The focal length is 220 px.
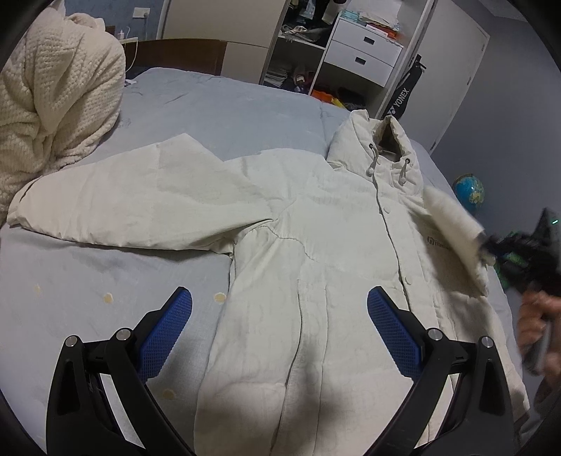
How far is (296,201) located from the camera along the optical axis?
0.286 metres

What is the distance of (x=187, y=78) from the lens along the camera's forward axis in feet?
2.322

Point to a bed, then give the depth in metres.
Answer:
(228, 102), 0.584 metres

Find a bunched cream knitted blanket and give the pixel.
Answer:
(53, 105)

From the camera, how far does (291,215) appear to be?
0.262m

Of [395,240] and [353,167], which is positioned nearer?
[395,240]

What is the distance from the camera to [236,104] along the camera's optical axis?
1.928 feet

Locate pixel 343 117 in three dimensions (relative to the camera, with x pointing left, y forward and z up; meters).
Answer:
(-0.256, 0.772, 0.465)

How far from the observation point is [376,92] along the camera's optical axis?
1.331 m

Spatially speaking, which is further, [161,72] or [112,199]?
[161,72]

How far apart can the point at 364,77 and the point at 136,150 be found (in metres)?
1.562

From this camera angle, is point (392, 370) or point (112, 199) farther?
point (112, 199)

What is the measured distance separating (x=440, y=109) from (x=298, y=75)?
4.912 feet

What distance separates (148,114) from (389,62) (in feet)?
5.103

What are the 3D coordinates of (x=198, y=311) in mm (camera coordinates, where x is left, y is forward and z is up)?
(77, 183, -76)

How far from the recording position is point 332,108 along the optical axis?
80.9cm

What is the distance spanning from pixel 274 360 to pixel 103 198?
0.917ft

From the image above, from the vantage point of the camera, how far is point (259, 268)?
0.645ft

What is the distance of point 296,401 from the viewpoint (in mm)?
122

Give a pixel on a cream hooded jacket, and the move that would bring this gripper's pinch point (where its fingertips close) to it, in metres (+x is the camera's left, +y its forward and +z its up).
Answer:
(316, 267), offset (-0.039, 0.101, -0.005)
